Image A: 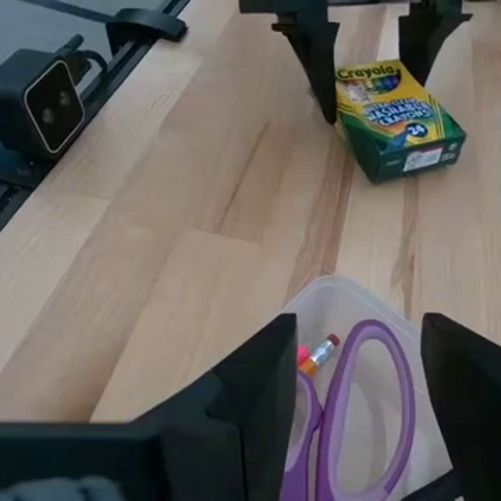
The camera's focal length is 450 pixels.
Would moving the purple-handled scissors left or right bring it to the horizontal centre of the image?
left
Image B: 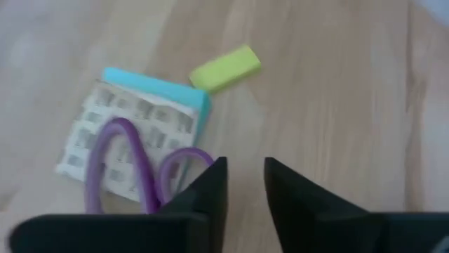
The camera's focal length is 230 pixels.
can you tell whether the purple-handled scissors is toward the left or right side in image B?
left
